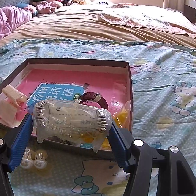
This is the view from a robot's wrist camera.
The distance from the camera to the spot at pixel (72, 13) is 102.1cm.
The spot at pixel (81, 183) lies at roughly 16.5cm from the camera.
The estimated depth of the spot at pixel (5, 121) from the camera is 23.2cm.
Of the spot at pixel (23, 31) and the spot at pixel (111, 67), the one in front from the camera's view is the spot at pixel (111, 67).
